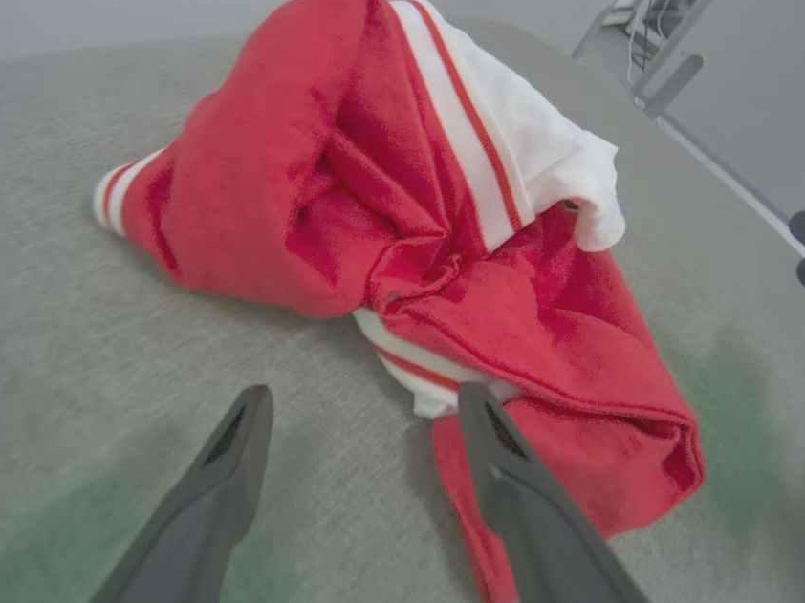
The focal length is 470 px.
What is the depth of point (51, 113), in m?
0.190
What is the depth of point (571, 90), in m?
0.460
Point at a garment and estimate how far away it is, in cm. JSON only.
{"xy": [366, 185], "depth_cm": 16.4}
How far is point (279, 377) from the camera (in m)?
0.158
